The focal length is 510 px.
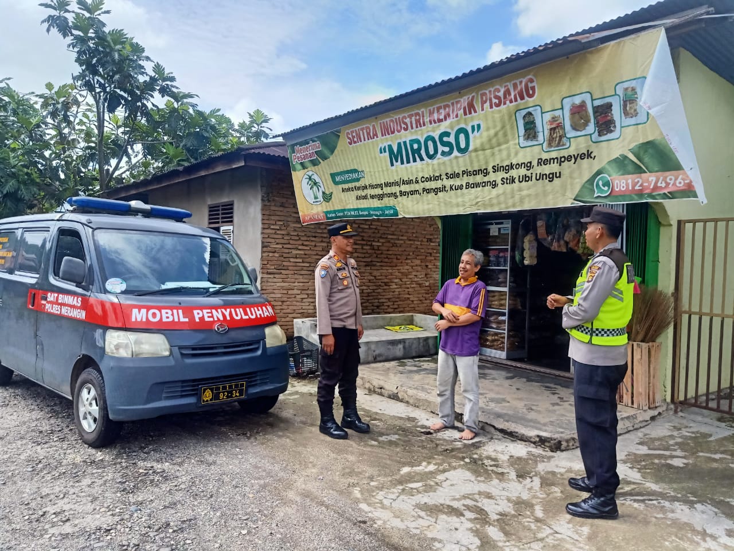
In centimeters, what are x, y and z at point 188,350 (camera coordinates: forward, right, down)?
(421, -148, 63)

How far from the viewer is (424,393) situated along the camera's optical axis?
233 inches

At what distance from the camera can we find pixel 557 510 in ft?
11.0

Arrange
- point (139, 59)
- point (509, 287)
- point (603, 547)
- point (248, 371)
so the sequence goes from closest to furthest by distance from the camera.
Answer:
point (603, 547), point (248, 371), point (509, 287), point (139, 59)

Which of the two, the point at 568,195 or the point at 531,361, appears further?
the point at 531,361

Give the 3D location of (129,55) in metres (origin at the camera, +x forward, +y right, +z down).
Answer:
(13.66, -6.37, -5.91)

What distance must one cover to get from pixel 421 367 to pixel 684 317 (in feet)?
11.3

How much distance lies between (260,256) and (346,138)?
108 inches

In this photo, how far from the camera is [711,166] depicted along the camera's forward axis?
5.71 m

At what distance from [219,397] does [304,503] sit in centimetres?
138

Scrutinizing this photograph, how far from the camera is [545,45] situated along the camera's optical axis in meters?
4.67

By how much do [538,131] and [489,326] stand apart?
3739 millimetres

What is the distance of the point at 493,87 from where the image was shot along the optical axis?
5211 mm

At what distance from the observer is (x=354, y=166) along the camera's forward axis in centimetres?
706

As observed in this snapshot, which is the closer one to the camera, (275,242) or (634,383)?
(634,383)

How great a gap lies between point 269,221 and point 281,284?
112cm

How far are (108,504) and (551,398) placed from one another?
14.7ft

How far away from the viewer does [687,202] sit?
5512 millimetres

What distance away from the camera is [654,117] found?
395 cm

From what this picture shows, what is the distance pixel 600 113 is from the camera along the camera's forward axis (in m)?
4.40

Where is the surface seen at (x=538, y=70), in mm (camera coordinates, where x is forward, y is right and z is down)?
(4816, 1622, -1943)

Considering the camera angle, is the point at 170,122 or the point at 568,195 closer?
the point at 568,195

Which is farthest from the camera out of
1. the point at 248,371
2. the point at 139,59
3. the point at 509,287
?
the point at 139,59
